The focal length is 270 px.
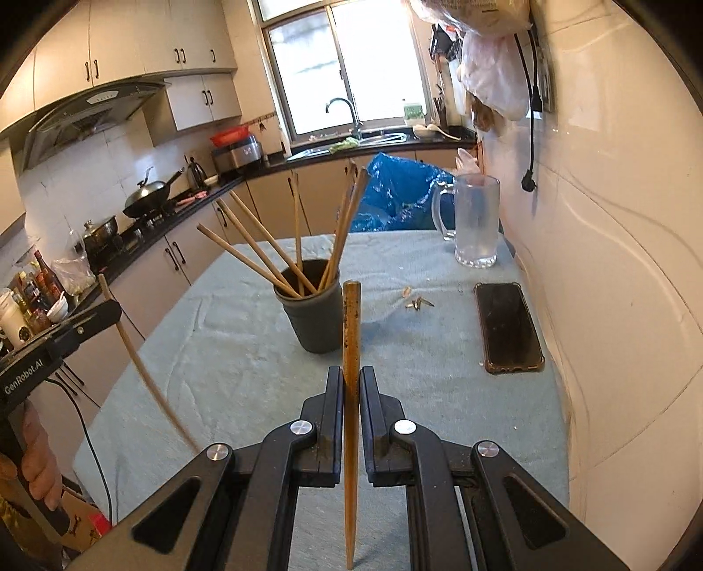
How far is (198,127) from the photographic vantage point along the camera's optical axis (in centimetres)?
138.8

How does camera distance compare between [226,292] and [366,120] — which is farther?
[366,120]

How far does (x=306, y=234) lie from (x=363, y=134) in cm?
80.8

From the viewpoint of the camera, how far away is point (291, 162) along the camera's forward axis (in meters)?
1.41

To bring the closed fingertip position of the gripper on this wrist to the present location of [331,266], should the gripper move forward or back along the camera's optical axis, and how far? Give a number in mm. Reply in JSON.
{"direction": "forward", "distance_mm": 164}

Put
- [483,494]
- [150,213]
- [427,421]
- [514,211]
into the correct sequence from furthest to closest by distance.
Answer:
[150,213]
[514,211]
[427,421]
[483,494]

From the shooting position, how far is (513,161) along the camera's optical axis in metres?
0.60

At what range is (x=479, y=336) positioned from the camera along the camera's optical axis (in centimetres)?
31.3

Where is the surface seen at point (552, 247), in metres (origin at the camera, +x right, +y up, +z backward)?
(0.433, 0.118, -0.435)

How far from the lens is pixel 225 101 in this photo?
58.20 inches

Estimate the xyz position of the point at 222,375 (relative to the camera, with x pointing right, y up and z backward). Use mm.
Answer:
(-176, -103, -346)

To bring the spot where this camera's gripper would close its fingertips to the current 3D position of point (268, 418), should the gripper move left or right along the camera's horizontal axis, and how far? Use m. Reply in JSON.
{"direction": "left", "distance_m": 0.092}

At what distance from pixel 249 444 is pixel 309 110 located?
222.6cm

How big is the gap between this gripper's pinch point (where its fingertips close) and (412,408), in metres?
0.17

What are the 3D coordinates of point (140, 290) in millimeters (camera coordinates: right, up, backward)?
(-889, 57, -913)

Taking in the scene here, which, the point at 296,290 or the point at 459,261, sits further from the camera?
the point at 459,261

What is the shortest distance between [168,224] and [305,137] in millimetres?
1354

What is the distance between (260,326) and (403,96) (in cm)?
191.8

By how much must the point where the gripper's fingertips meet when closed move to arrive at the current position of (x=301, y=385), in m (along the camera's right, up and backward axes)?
(-0.056, -0.064, -0.184)

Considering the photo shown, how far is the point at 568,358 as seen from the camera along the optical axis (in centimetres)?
35.9

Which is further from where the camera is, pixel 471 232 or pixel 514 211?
pixel 514 211

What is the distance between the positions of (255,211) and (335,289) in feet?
5.33

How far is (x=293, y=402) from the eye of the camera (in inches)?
11.64

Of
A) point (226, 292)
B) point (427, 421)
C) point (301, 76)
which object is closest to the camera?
point (427, 421)

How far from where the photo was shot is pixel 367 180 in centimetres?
25.8

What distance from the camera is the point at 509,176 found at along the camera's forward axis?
2.220ft

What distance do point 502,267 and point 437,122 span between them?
1.60m
